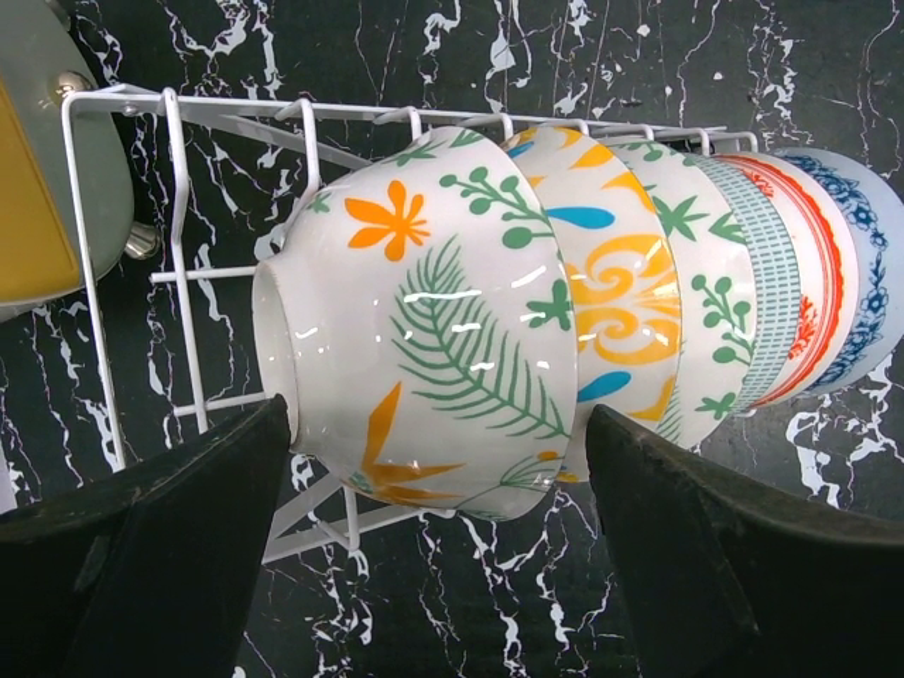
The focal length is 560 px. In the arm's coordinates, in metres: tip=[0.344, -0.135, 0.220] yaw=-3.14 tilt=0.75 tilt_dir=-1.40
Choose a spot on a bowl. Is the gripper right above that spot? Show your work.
Bowl: pixel (415, 338)
Spot straight below the gripper: (434, 413)
Error right in the image ≈ 0.000 m
Error up in the image ≈ 0.024 m
Image right, in the arm's axes = (cos(yaw), sin(yaw)) = (cos(-3.14), sin(-3.14)) = (-1.000, -0.002)
Image up, in the arm's axes = (-sin(yaw), cos(yaw)) = (0.002, -1.000)
Move = error right × image right + error up × image up = 0.000 × (-1.000, -0.002) + 0.024 × (0.002, -1.000) = (0.000, -0.024) m
Target = tip + move = (0.344, -0.135) + (0.000, -0.024) = (0.344, -0.159) m
Length of the move = √(0.000² + (-0.024)²) = 0.024 m
Lined up (within 0.02 m)? 0.024 ≥ 0.02, so no
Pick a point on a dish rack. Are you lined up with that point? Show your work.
Dish rack: pixel (308, 537)
Spot straight below the gripper: (434, 413)
Error right in the image ≈ -0.054 m
Error up in the image ≈ -0.060 m
Image right, in the arm's axes = (cos(yaw), sin(yaw)) = (cos(-3.14), sin(-3.14)) = (-1.000, -0.002)
Image up, in the arm's axes = (-sin(yaw), cos(yaw)) = (0.002, -1.000)
Move = error right × image right + error up × image up = -0.054 × (-1.000, -0.002) + (-0.060) × (0.002, -1.000) = (0.054, 0.060) m
Target = tip + move = (0.344, -0.135) + (0.054, 0.060) = (0.398, -0.075) m
Length of the move = √(0.054² + 0.060²) = 0.081 m
Lined up (within 0.02 m)? 0.081 ≥ 0.02, so no
